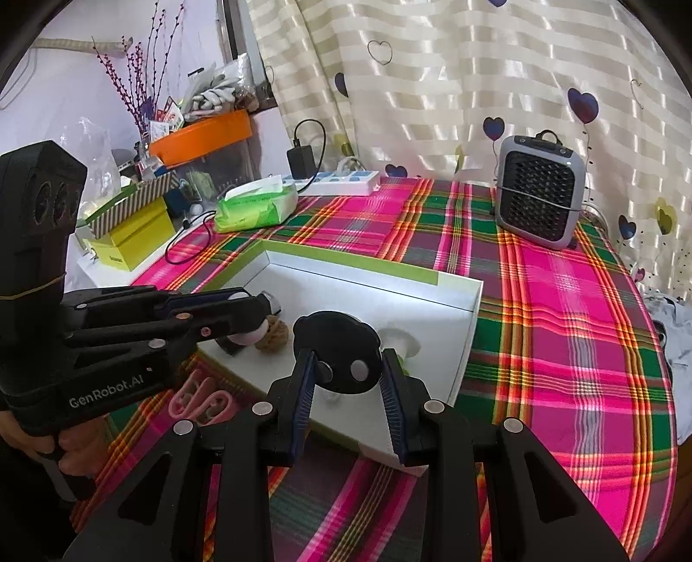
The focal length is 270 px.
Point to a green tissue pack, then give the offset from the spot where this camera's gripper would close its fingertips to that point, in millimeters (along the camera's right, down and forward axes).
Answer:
(255, 205), offset (-144, -171, 267)

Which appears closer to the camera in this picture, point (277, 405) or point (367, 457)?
point (277, 405)

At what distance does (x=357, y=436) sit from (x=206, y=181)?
601 millimetres

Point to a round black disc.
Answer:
[340,350]

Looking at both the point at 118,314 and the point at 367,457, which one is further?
the point at 367,457

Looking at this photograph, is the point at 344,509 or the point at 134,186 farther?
the point at 134,186

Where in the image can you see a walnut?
(271,336)

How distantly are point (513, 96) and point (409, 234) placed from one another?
31.8cm

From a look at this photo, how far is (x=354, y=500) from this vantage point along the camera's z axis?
120 millimetres

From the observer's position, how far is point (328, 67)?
1.272 feet

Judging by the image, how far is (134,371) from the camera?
0.225 feet

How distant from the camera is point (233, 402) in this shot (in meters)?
0.165

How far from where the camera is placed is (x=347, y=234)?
34.9 cm

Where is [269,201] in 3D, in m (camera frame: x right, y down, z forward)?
(-0.118, -0.138, 0.390)

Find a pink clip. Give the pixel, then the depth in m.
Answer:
[199,400], 0.169 m

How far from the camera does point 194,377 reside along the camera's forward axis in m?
0.186

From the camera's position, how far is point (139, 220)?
39.8 cm

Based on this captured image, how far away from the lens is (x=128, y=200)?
13.97 inches

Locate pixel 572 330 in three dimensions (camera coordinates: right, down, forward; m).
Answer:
(0.208, 0.037, 0.174)

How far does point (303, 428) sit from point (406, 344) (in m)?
0.110

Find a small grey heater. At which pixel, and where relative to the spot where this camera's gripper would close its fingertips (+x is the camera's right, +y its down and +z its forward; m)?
(541, 195), offset (0.232, -0.149, 0.108)

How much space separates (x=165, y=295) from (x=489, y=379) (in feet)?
0.725
